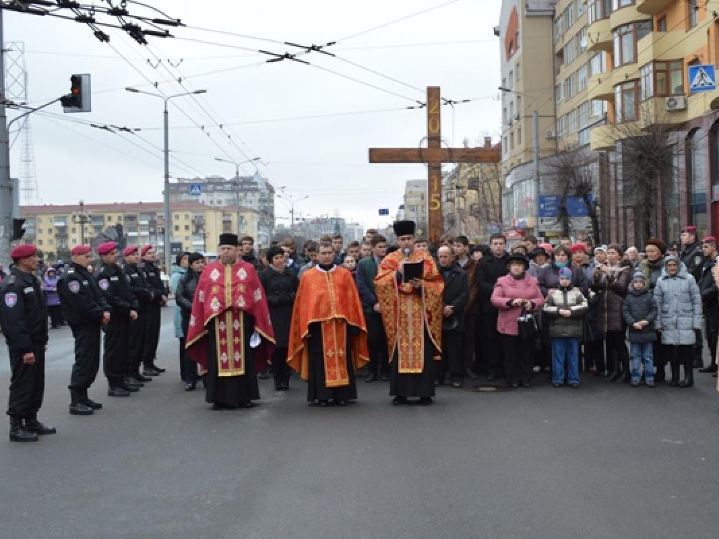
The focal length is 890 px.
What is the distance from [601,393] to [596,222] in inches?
1044

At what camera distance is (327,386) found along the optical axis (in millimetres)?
10260

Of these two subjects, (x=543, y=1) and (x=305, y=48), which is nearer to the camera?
(x=305, y=48)

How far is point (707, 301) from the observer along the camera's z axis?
1233 cm

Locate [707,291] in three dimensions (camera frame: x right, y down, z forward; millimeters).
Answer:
(4900, 309, 12300)

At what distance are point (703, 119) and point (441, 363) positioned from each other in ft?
74.3

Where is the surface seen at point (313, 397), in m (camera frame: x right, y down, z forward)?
(-0.54, 1.49, 10.45)

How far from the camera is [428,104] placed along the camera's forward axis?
24662mm

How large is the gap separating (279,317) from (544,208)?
27.9 m

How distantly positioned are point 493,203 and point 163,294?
51.2 metres

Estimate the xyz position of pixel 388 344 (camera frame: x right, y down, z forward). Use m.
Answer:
(0.36, 0.93, 11.01)

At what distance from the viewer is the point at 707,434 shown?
818 cm

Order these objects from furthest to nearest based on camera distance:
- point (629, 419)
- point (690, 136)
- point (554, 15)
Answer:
point (554, 15) > point (690, 136) > point (629, 419)

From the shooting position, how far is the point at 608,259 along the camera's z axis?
40.2 feet

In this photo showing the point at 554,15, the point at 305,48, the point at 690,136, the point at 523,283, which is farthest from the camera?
the point at 554,15

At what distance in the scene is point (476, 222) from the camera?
78.0 metres

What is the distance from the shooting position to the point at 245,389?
10420mm

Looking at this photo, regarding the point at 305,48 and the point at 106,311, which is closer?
the point at 106,311

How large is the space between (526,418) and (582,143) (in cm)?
4102

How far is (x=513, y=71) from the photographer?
2503 inches

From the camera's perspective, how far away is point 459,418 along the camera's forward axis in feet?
30.5

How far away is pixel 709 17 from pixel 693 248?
19.0 meters
